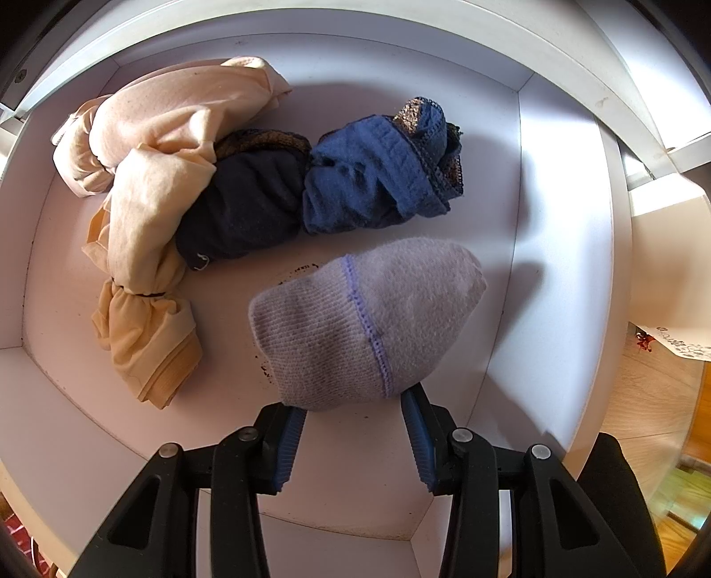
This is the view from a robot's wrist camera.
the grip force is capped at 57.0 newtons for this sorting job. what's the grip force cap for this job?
the grip force is capped at 57.0 newtons.
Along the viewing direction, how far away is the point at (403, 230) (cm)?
15.3
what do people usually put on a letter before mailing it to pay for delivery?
a postage stamp
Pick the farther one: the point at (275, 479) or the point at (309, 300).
point at (309, 300)
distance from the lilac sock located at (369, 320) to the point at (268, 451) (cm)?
5.1
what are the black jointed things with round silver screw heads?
gripper fingers
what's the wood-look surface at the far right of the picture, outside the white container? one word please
floor
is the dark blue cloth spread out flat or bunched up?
it's bunched up into a bundle.
